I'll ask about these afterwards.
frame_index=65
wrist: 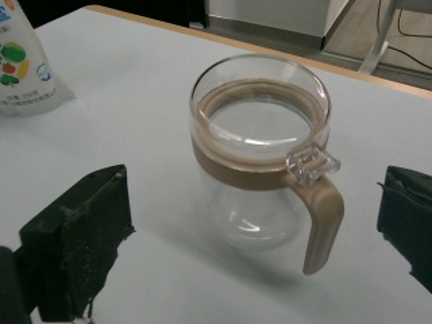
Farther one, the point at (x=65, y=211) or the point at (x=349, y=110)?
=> the point at (x=349, y=110)
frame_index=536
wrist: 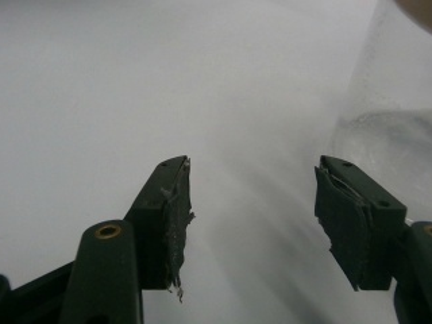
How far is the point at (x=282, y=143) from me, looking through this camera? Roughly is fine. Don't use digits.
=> fifteen centimetres
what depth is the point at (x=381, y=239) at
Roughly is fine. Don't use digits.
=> seven centimetres
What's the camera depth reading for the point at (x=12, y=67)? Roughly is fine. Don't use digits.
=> twenty centimetres
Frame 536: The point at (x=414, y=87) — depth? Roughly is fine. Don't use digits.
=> seventeen centimetres
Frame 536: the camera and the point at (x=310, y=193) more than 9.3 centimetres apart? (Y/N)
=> Y
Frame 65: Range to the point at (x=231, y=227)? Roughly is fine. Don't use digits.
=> twenty-three centimetres
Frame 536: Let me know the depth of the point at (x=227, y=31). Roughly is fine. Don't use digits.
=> twenty-one centimetres
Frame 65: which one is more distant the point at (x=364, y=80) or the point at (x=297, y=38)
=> the point at (x=297, y=38)
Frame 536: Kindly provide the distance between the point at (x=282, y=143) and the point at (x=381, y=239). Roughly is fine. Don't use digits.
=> nine centimetres
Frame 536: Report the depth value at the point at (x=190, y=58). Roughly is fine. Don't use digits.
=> twenty centimetres
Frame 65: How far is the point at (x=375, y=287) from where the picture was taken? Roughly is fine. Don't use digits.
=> nineteen centimetres
